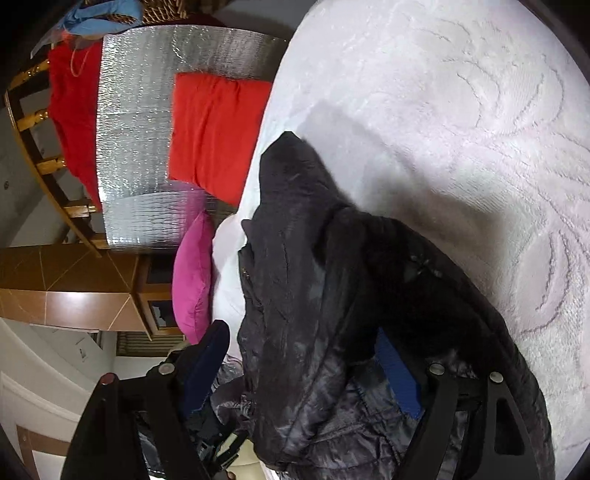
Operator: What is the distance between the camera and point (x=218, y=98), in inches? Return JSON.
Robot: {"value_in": 18.7}
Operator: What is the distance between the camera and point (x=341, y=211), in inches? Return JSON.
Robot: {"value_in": 5.5}
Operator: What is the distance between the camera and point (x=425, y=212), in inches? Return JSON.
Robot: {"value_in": 4.6}
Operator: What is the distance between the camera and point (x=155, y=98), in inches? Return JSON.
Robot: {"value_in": 19.4}
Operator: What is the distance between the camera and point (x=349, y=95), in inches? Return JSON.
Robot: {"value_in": 6.7}
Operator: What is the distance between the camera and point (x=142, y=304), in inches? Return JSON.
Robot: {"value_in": 34.4}
